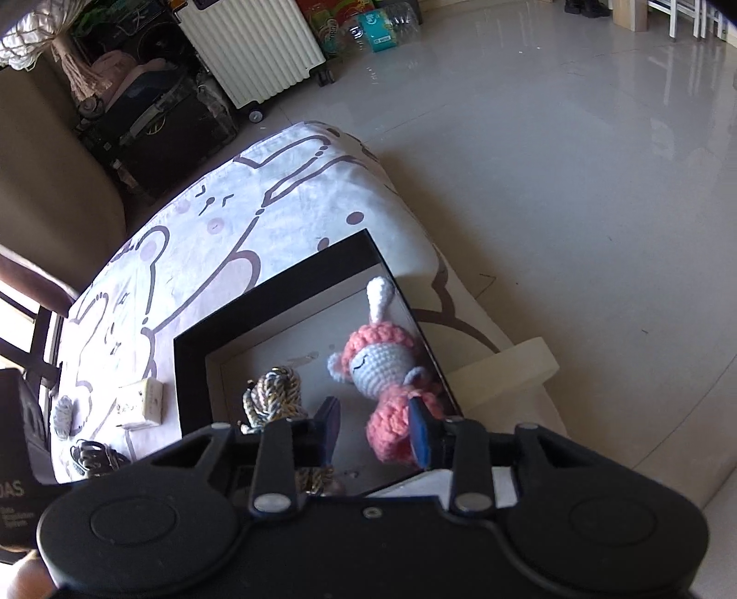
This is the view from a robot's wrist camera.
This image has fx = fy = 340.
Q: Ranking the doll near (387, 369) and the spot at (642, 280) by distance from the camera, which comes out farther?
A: I think the spot at (642, 280).
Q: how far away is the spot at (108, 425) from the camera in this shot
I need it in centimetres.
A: Close to 36.0 cm.
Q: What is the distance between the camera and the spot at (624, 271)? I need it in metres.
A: The depth is 0.406 m.
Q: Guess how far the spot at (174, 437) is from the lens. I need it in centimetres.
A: 31.3 cm from the camera.
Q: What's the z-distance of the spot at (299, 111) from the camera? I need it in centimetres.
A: 92.8 cm.
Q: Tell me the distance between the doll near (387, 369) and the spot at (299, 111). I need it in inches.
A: Just about 40.2 in.
